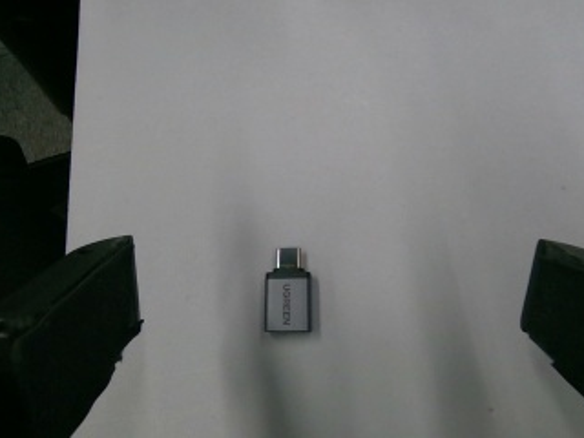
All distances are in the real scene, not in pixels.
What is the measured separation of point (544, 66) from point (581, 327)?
4.34 inches

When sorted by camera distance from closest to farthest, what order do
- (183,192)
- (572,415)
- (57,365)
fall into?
(57,365)
(572,415)
(183,192)

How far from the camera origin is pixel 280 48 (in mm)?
161

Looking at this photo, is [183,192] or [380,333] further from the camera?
[183,192]

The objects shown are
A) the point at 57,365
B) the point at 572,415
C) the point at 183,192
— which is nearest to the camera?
the point at 57,365

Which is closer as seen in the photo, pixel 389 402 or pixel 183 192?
pixel 389 402

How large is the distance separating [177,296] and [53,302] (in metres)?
0.073

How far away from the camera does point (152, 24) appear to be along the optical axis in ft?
0.569

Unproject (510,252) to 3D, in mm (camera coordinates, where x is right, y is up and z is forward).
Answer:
(69, -11, 125)

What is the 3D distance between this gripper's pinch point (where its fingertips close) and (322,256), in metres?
0.020

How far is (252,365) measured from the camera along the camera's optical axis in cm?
12.3

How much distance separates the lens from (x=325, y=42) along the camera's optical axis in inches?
6.25

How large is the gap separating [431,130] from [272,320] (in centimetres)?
8.6

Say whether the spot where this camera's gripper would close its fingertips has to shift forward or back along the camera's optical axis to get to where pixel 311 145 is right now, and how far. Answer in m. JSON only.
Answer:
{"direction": "forward", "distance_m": 0.033}

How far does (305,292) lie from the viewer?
122mm

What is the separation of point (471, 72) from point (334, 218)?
0.076m

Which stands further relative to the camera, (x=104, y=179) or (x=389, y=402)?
(x=104, y=179)

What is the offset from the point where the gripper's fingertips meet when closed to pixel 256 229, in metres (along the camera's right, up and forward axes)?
(-0.020, 0.003, 0.025)

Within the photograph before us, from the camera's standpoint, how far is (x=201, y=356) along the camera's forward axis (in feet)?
0.414

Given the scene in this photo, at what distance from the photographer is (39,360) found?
57 mm

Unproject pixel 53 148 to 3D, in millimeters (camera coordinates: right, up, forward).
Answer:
(-605, 179, 998)

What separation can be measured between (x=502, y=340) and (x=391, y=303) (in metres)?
0.033

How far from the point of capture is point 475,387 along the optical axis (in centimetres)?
11.4

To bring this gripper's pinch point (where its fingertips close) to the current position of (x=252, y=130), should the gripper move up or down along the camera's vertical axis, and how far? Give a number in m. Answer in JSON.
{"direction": "up", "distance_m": 0.040}

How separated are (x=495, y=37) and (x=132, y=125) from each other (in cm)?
14.5

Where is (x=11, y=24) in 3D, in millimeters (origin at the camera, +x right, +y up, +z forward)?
(-197, 137, 275)

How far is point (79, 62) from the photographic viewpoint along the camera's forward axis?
171 mm
